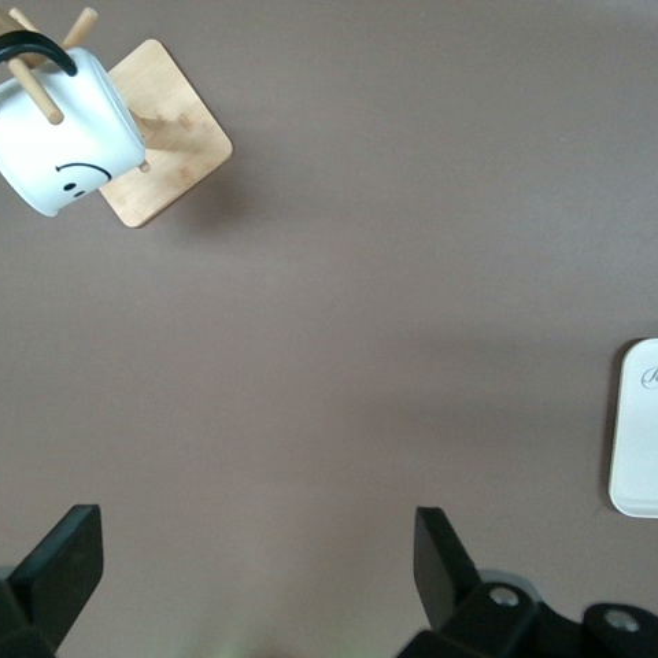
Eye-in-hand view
Query: Lateral offset direction of the handle at 11,44 relative to the TCP: left or right?
A. right
B. left
Result: B.
Query: What about the cup, within 620 millimeters of the jaw tips?
A. No
B. Yes
Result: B.
Query: Suppose you drive the end effector forward by 70 millimeters. Would you still come up short of the handle at 11,44?
A. Yes
B. No
Result: A.
